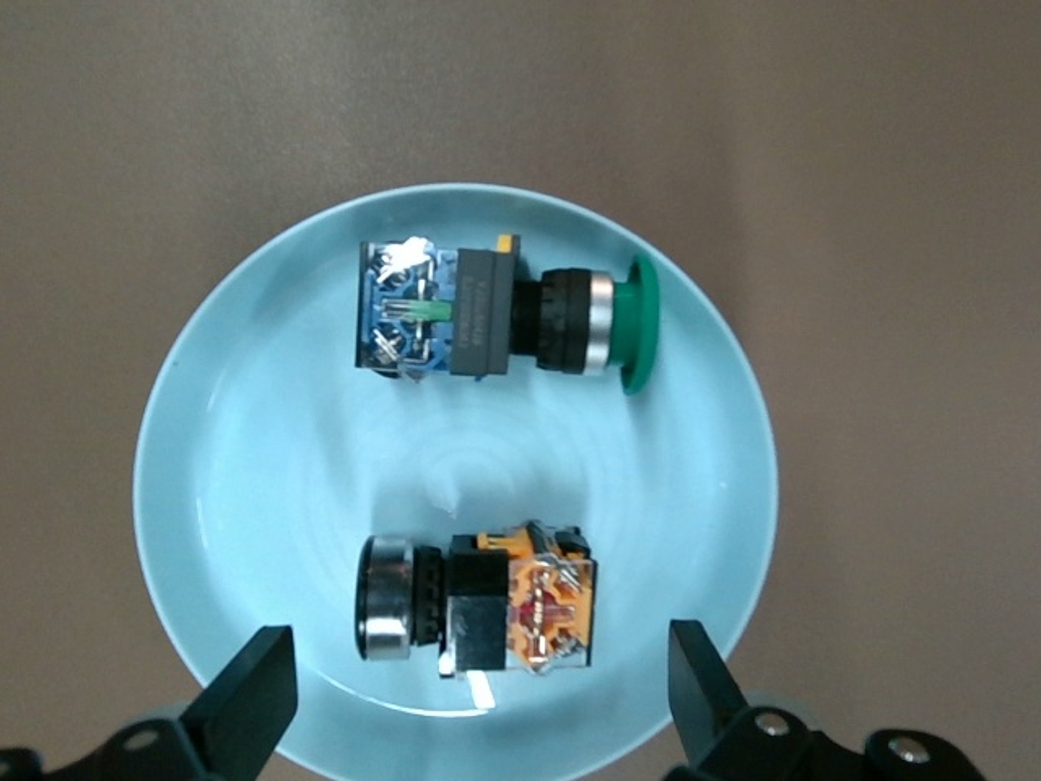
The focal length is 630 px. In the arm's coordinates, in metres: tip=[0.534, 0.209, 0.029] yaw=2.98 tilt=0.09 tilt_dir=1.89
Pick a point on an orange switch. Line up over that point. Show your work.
Orange switch: pixel (482, 604)
Going straight down, the gripper lands at: (486, 615)
Gap right in the image ≈ -0.001 m
Gap up in the image ≈ 0.003 m
Image right, in the arm's axes = (cos(yaw), sin(yaw)) = (cos(2.98), sin(2.98)) = (-0.987, 0.161)
Image up, in the arm's axes = (-sin(yaw), cos(yaw)) = (-0.161, -0.987)
Move = gap right × image right + gap up × image up = -0.001 × (-0.987, 0.161) + 0.003 × (-0.161, -0.987) = (0.001, -0.003) m
Goal = tip + move = (0.534, 0.209) + (0.001, -0.003) = (0.535, 0.206) m
Length of the move = √(0.001² + (-0.003)²) = 0.003 m
Lined up to begin with (within 0.02 m)? 0.003 < 0.02, so yes
